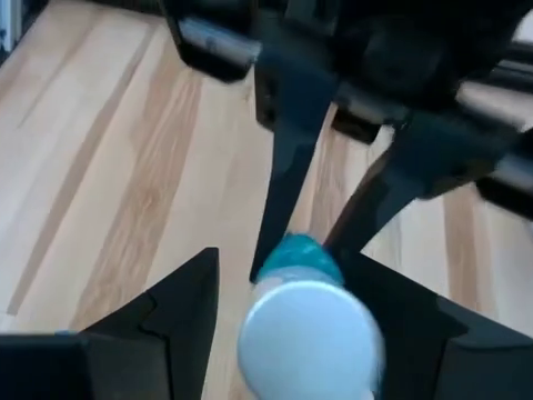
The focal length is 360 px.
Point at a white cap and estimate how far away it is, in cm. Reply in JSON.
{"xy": [310, 345], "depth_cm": 5.7}
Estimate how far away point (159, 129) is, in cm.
37.9
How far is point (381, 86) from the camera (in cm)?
13.1
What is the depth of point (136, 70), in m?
0.416
